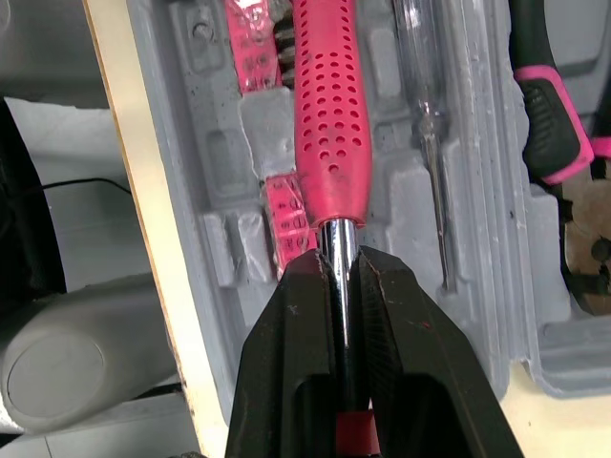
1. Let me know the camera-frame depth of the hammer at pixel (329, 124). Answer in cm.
roughly 10.2 centimetres
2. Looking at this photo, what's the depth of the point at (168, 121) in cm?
roughly 14.3 centimetres
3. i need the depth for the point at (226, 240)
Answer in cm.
roughly 15.4 centimetres
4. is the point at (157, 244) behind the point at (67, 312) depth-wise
nope
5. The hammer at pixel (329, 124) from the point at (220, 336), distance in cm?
roughly 10.0 centimetres
